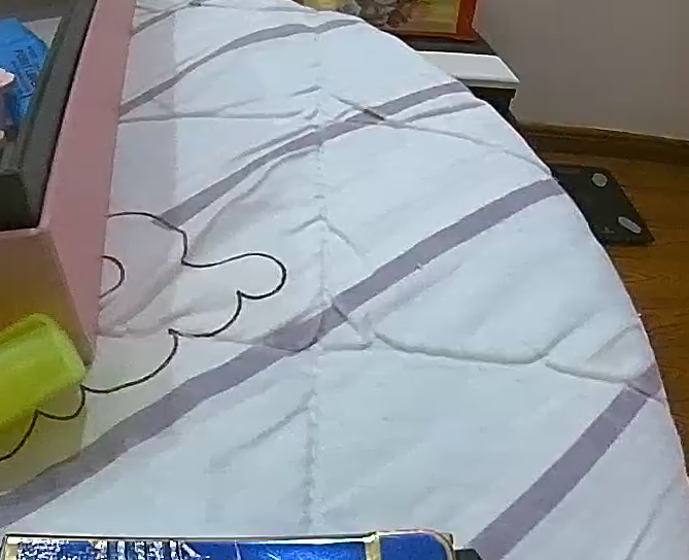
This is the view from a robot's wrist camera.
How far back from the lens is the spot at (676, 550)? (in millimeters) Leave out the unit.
130
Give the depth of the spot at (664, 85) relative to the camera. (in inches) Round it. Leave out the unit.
57
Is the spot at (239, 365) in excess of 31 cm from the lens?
Nope
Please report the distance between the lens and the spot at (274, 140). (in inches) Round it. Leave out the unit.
8
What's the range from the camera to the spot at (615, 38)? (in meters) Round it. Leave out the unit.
1.32
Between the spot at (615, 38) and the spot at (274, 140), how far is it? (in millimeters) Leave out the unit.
1405
